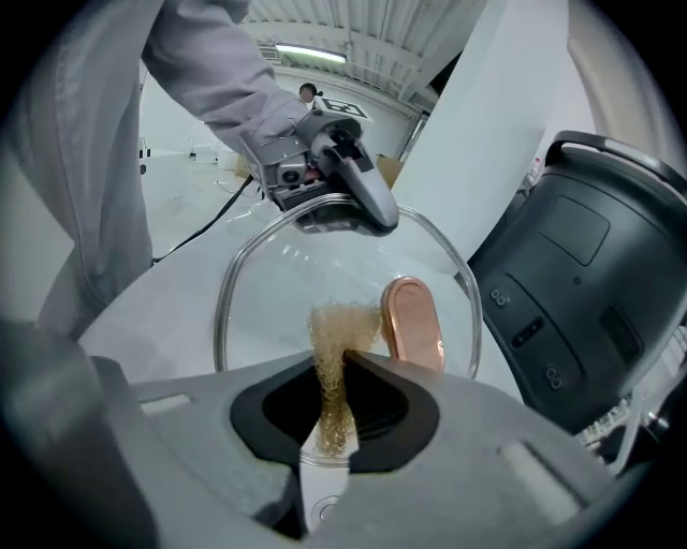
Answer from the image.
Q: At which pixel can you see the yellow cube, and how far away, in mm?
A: Not visible.
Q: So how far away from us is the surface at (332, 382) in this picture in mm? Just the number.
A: 90
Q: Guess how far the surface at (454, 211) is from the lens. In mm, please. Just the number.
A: 328
